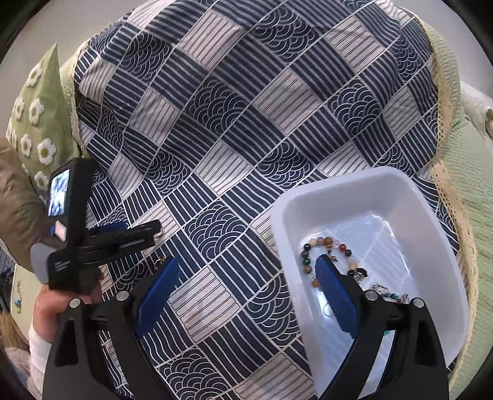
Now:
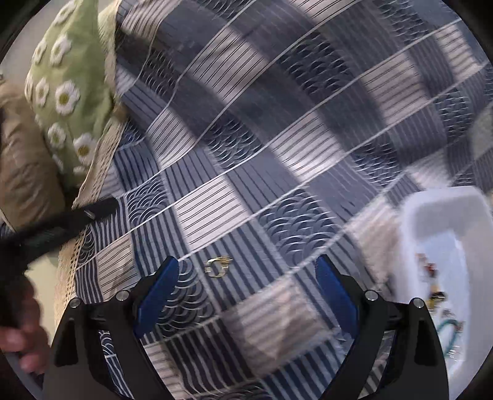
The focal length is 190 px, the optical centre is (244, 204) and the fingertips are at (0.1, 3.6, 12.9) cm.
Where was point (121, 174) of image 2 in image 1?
[93, 207]
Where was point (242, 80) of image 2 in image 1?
[165, 126]
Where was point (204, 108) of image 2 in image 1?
[145, 151]
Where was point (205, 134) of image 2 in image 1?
[149, 170]
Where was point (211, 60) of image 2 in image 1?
[143, 114]
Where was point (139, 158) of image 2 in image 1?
[105, 193]
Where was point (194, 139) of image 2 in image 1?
[142, 175]
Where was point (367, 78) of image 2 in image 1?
[258, 101]
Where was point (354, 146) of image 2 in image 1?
[261, 158]
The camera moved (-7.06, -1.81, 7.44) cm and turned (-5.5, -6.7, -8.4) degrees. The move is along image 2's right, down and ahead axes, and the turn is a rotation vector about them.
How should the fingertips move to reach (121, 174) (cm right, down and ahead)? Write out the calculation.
Same point in image 1: (93, 207)
Lens distortion: too large to triangulate
Estimated depth ≈ 24.8 cm
Right of the camera ≈ -19.3 cm
Down from the camera ≈ -4.8 cm
From the fingertips = (right, down, depth) - fingertips = (-19.3, -4.8, 24.8) - (0.1, 3.6, 12.9) = (-19.4, -8.4, 11.9) cm
Between the fingers? no
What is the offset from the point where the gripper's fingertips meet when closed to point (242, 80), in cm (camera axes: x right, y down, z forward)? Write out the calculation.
Same point in image 1: (165, 126)
Lens distortion: too large to triangulate
Estimated depth ≈ 19.1 cm
Right of the camera ≈ -0.3 cm
Down from the camera ≈ -14.9 cm
From the fingertips = (right, down, depth) - fingertips = (-0.3, -14.9, 19.1) - (0.1, 3.6, 12.9) = (-0.4, -18.5, 6.2) cm
Between the fingers? no
